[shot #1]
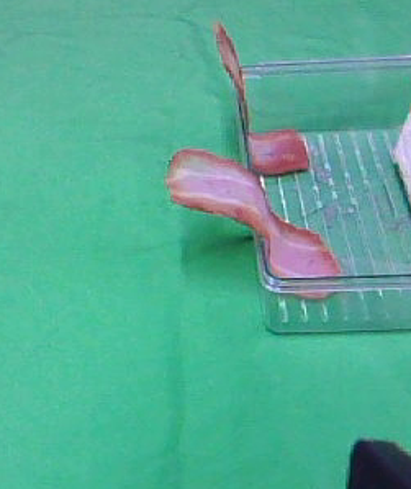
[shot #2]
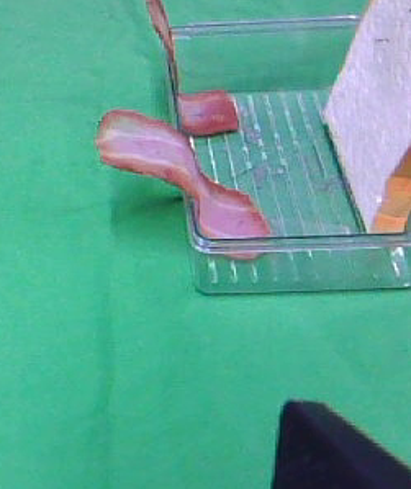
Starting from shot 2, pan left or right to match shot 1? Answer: left
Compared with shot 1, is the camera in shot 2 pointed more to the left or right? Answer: right
